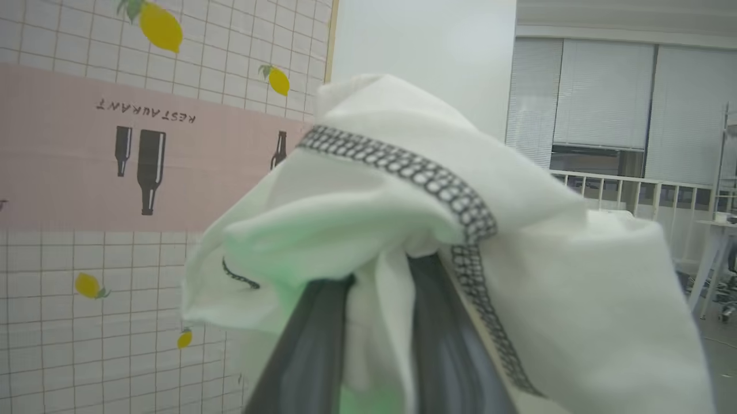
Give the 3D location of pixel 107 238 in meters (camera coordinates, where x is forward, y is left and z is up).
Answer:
(0.571, 0.549, -0.090)

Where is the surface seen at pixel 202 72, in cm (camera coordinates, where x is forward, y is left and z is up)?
(64.1, 38.4, 28.8)

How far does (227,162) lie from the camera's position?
685 millimetres

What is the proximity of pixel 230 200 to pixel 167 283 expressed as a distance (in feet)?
0.767

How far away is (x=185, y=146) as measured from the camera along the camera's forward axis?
0.635 m

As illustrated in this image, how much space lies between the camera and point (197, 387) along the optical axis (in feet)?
2.231

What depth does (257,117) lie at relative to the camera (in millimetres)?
714

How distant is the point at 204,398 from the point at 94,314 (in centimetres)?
33.6

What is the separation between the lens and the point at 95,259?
56.2 centimetres

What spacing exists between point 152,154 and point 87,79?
182 millimetres

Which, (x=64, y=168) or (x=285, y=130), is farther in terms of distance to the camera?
(x=285, y=130)

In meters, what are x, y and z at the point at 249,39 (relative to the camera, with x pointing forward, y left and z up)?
(0.688, 0.295, 0.388)

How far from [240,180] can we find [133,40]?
362mm

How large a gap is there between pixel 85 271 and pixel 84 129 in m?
0.293

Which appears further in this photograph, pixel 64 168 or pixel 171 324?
pixel 171 324

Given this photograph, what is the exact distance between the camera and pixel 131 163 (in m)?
0.583

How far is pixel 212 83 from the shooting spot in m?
0.655

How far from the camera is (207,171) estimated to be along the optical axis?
66.2cm

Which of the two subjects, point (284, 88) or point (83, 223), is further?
point (284, 88)

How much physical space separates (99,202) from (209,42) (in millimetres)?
425

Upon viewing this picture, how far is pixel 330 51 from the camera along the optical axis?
0.775 meters
